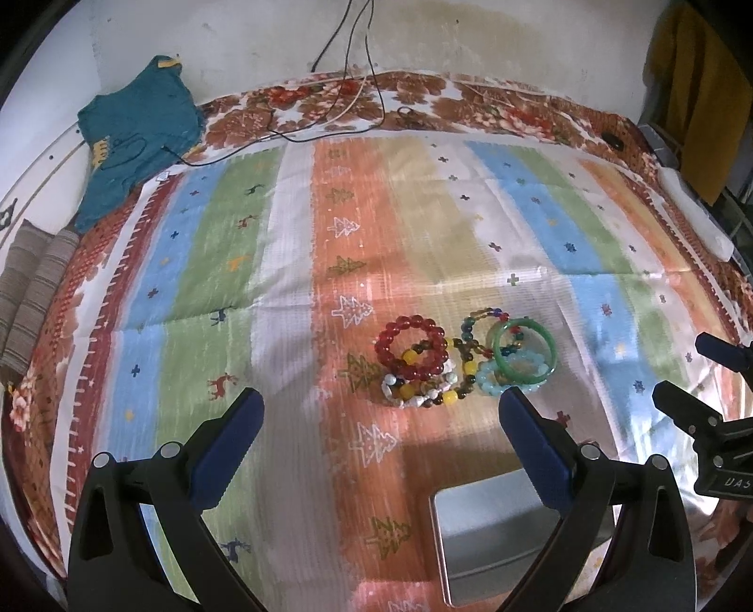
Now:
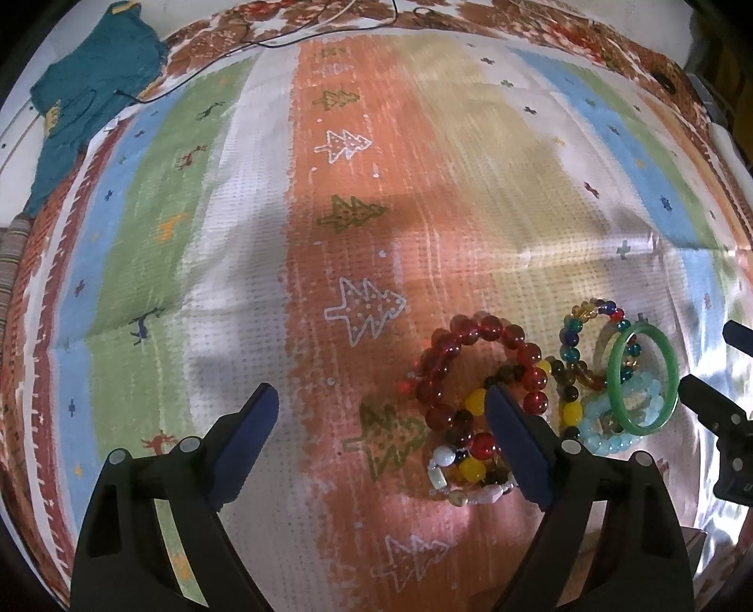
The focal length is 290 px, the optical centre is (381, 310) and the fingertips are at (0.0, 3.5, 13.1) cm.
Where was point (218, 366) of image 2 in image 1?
[272, 335]
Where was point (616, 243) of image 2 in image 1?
[505, 276]
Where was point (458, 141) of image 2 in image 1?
[409, 224]
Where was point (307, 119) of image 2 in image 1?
[322, 208]
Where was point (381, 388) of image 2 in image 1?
[358, 347]
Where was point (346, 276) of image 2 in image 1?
[343, 295]
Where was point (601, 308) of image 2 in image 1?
[489, 312]
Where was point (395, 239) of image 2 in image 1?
[368, 278]
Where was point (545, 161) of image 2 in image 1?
[463, 232]
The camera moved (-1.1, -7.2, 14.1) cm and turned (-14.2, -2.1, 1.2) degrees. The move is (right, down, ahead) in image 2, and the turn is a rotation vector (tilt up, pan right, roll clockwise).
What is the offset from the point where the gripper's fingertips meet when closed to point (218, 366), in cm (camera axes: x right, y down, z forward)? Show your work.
Match in image 1: (272, 335)
Lens distortion: large, but it has little effect on this depth
With the camera's turn undone = (272, 335) rotated by (14.2, 2.1, -1.2) degrees = (283, 265)
Disparity in y = 265 - 366 = -101 px
Pixels from centre = 265 - 310 = -45 px
Depth = (focal length * move down - pixels from centre * move ahead) / disparity = (290 * (-7.2) - (-45) * 14.1) / (-101) = (-2088 - (-634.5)) / (-101) = -1453.5 / (-101) = 14.4 cm
Right of the camera: about -9.3 cm
Down from the camera: about 3.2 cm
Offset = (right, down, depth) - fingertips = (-9.3, 3.2, 14.4) - (0.0, 3.5, 13.1) = (-9.3, -0.3, 1.3) cm
If I closed now, would that point be between the fingertips? no
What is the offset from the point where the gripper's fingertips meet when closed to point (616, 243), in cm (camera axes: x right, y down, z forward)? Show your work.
Match in image 1: (505, 276)
Lens distortion: too large to triangulate
Depth: about 15.7 cm
Right of the camera: about 17.3 cm
Down from the camera: about -5.0 cm
Offset = (right, down, depth) - fingertips = (17.3, -5.0, 15.7) - (0.0, 3.5, 13.1) = (17.3, -8.5, 2.6) cm
If I closed now, would that point be between the fingertips? no
